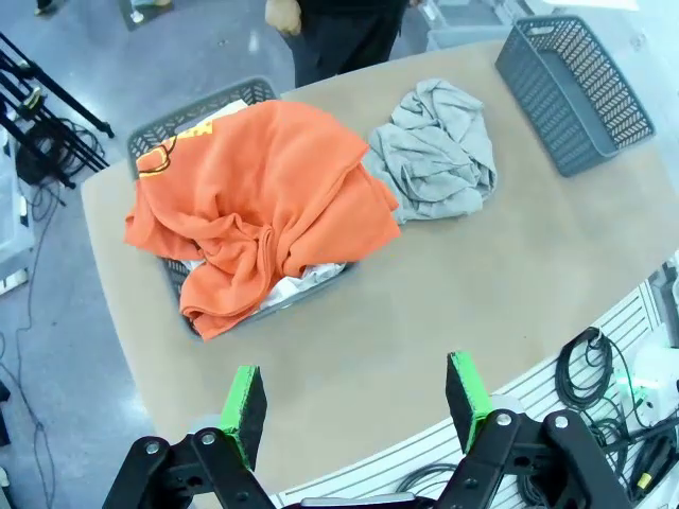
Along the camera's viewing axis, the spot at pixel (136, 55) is 158.9 cm out.
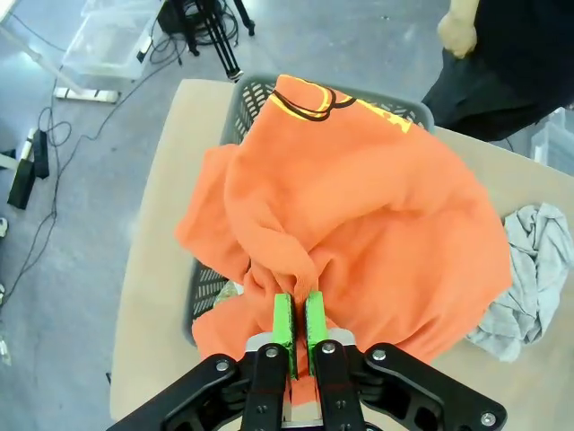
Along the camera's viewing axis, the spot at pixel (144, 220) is 46.1 cm out.
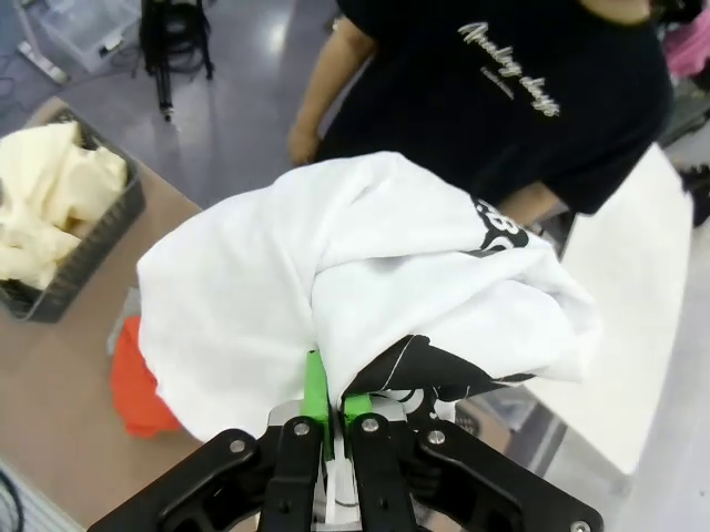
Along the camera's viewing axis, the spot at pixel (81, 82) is 145.7 cm out.
